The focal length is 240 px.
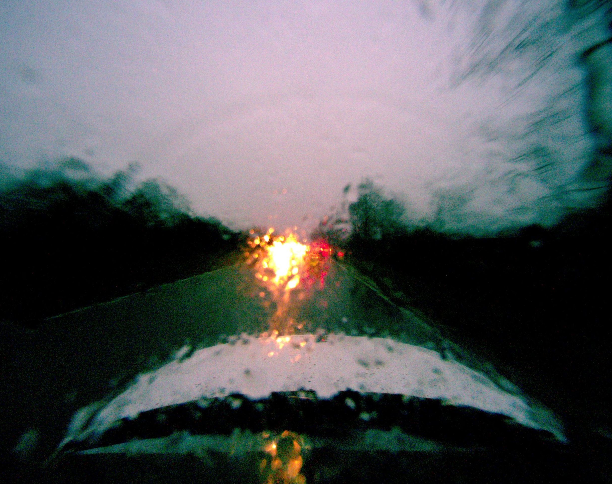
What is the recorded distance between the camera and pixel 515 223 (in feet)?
22.2

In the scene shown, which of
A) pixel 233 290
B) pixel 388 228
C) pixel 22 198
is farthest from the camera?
pixel 388 228

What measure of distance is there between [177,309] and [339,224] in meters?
45.8

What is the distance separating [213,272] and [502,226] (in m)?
13.0

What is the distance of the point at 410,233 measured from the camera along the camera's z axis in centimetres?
1362

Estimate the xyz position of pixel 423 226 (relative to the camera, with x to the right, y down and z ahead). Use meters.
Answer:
(6.08, -0.77, 12.52)

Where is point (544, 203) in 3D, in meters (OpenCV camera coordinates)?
(6.34, -1.00, 6.43)

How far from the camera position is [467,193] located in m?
11.0

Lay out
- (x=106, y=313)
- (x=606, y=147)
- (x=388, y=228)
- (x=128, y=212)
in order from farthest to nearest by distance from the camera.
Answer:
(x=388, y=228) → (x=128, y=212) → (x=106, y=313) → (x=606, y=147)

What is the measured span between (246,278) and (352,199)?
60.0ft

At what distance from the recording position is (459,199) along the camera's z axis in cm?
1145

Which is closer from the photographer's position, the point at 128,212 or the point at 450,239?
the point at 450,239

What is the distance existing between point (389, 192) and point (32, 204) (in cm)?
2033

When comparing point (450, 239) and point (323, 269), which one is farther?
point (323, 269)

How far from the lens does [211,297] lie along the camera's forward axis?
7.24 m

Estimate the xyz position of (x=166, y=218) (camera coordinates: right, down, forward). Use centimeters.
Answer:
(-1056, -176, 1847)

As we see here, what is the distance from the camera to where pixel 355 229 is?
33.1m

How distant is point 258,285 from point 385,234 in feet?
42.2

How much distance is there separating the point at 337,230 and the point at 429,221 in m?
37.8

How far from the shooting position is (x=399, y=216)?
19.4 meters

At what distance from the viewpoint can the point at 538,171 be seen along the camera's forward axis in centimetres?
676

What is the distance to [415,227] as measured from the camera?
1437 centimetres

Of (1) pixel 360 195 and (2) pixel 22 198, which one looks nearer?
(2) pixel 22 198
